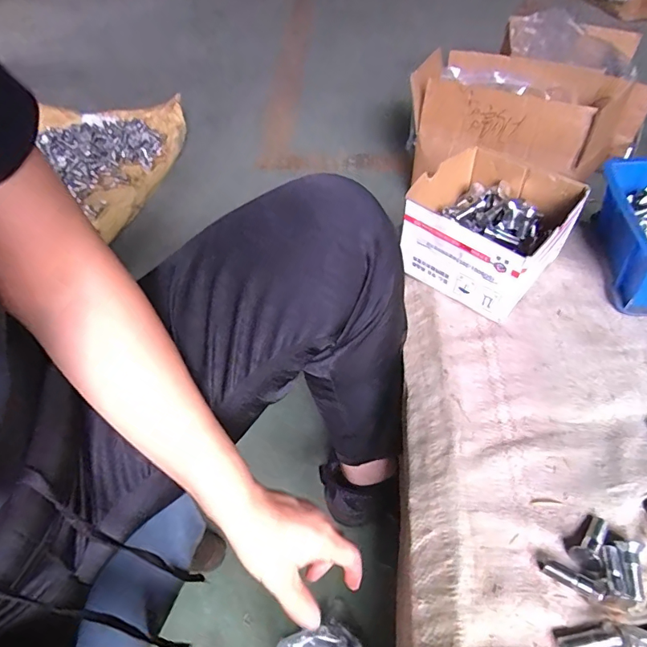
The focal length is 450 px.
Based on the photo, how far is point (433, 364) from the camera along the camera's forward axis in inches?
15.91

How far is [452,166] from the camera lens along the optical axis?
494 millimetres

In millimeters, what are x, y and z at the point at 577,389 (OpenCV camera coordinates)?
(226, 59, 384)

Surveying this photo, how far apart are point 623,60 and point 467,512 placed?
1.165 metres

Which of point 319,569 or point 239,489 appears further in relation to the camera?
point 319,569

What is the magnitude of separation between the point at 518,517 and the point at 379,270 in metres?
0.207

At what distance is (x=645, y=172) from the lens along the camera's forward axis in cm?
50.2

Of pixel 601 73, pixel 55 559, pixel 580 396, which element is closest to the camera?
pixel 55 559

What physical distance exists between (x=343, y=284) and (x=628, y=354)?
0.285 m

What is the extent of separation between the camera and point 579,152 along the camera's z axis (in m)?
0.913

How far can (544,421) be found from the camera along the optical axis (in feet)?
1.202

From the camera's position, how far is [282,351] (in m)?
0.355

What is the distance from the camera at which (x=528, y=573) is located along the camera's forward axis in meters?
0.281

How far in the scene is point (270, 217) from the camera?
346mm

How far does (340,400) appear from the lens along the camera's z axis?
1.391ft

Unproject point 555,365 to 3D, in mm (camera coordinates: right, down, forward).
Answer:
(213, 39, 400)

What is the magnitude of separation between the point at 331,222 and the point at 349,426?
8.43 inches

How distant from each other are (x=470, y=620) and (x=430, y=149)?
0.968 meters

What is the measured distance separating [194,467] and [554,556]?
25.7cm

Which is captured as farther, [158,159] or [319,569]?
[158,159]

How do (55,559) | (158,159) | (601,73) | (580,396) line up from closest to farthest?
(55,559), (580,396), (601,73), (158,159)

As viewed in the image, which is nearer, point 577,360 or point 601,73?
point 577,360

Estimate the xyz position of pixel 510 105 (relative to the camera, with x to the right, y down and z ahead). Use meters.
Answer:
(0.376, -0.435, 0.915)
